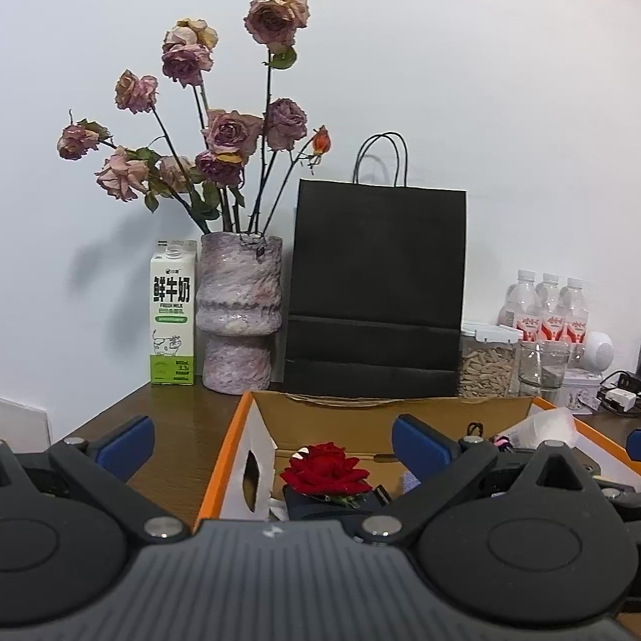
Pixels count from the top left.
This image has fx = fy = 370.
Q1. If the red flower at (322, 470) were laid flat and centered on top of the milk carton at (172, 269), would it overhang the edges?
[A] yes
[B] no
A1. [B] no

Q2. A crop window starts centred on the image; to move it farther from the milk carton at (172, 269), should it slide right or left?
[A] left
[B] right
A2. [B] right

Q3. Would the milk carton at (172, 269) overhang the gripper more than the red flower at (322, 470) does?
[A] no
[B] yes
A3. [B] yes

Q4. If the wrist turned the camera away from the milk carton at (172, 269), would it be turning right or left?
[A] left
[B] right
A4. [B] right

